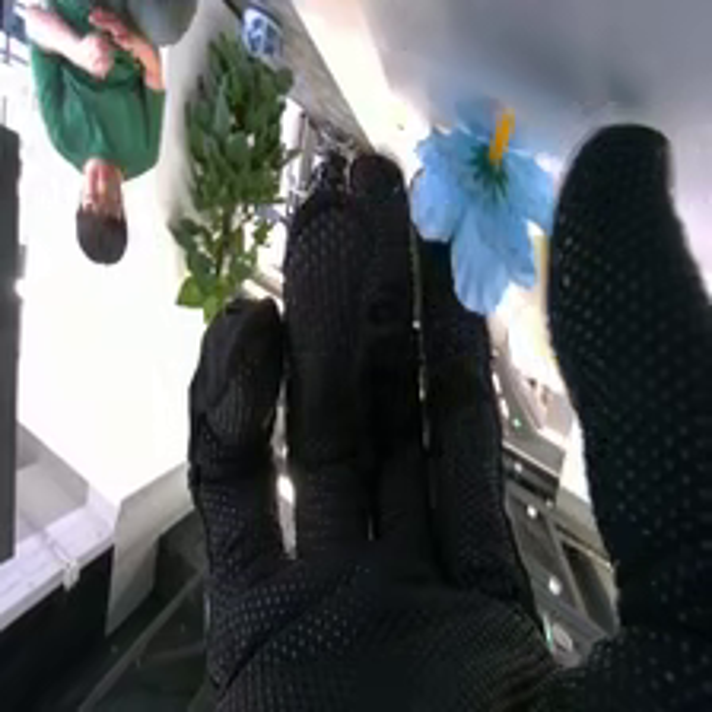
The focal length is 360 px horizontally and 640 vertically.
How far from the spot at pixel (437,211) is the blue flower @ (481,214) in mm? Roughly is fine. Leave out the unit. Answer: 14
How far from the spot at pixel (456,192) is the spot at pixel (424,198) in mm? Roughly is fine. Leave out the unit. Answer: 10
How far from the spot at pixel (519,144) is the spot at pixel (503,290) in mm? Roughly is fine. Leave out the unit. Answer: 30
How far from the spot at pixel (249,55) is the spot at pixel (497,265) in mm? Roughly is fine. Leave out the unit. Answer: 2962
